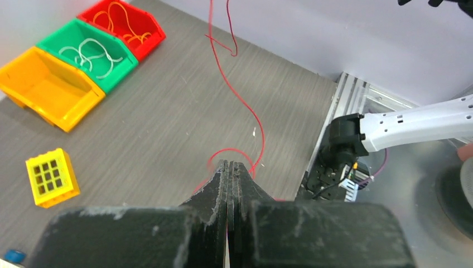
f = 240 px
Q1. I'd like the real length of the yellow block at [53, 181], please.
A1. approx. 102 mm

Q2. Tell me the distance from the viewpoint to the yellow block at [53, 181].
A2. approx. 453 mm

